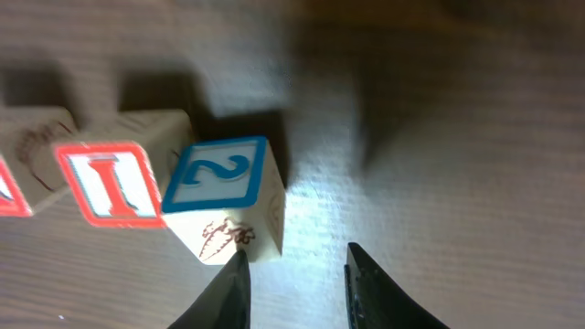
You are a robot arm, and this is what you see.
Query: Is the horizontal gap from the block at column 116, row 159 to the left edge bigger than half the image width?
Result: no
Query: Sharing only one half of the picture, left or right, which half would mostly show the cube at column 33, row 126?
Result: left
